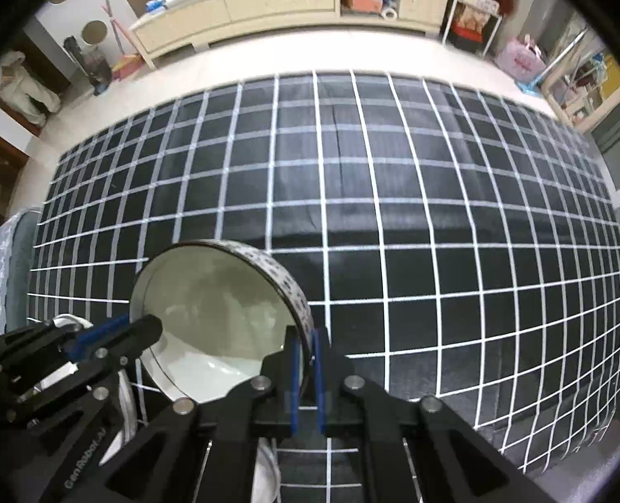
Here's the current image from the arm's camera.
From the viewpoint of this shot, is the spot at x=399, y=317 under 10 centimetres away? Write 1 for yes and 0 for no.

0

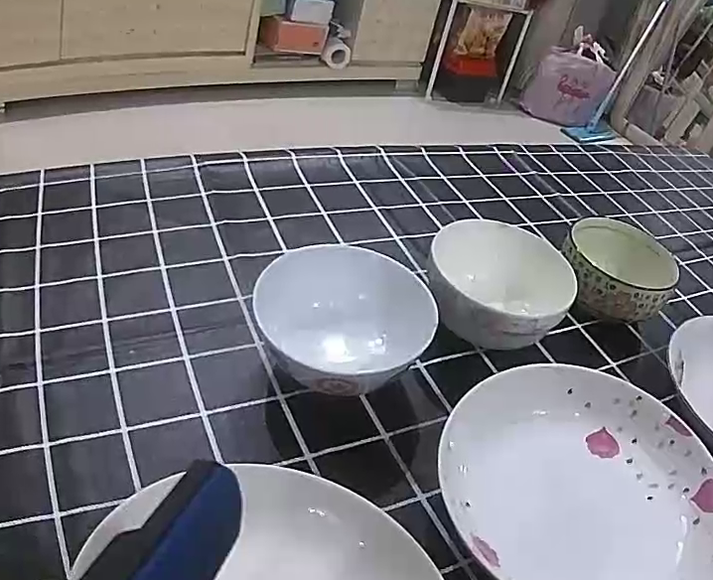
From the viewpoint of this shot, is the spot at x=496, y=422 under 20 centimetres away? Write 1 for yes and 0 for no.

0

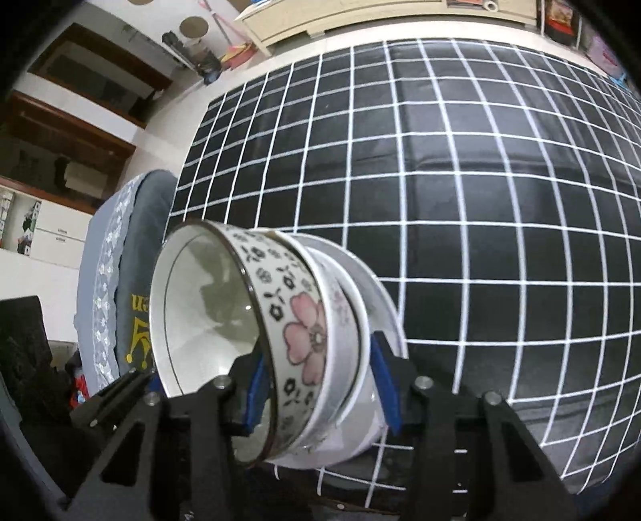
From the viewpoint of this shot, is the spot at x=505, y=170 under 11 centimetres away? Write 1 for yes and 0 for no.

0

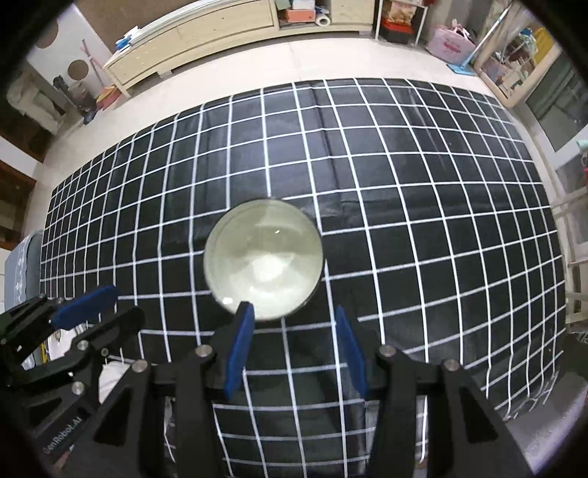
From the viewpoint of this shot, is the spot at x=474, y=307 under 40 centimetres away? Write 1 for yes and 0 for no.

1

